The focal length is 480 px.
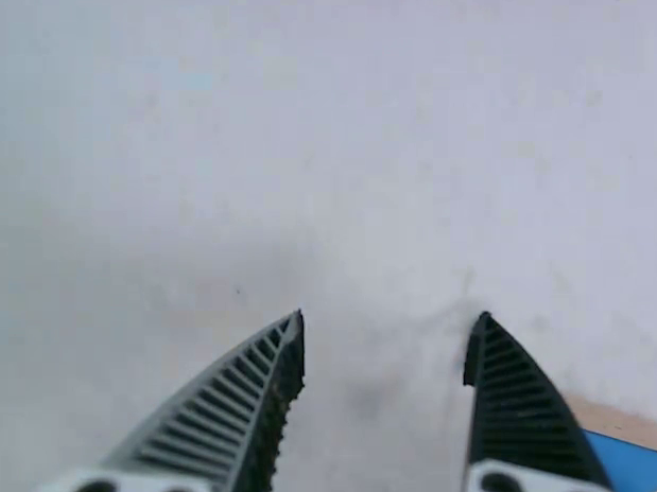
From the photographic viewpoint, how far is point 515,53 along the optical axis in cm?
21.6

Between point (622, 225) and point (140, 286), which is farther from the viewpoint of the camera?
point (622, 225)

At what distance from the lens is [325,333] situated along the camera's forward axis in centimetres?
18.3

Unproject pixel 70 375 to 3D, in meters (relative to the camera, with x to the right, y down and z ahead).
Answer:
(-0.092, 0.046, 0.172)

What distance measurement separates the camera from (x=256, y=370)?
0.103 meters

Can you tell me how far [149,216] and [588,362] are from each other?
0.595ft

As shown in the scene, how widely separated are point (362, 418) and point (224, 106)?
13.5 centimetres

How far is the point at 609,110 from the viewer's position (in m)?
0.215

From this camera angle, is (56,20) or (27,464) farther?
(56,20)

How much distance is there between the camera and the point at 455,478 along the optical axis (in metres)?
0.177

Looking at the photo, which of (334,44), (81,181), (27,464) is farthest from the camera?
(334,44)

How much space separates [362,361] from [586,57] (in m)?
0.171

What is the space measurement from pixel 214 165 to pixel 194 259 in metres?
0.039

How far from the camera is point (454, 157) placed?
203mm

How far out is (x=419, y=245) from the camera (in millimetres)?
194

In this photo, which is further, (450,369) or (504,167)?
(504,167)

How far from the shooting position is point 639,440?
178 millimetres

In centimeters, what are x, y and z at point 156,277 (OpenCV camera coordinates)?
(-6.5, 1.2, 18.1)

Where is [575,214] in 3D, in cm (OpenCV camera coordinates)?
(10.4, -1.3, 20.3)

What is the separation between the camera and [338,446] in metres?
0.175

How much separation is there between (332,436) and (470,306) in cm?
7.3

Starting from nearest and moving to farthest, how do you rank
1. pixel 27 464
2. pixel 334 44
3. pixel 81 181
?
pixel 27 464, pixel 81 181, pixel 334 44

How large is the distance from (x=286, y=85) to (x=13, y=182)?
11.3 cm
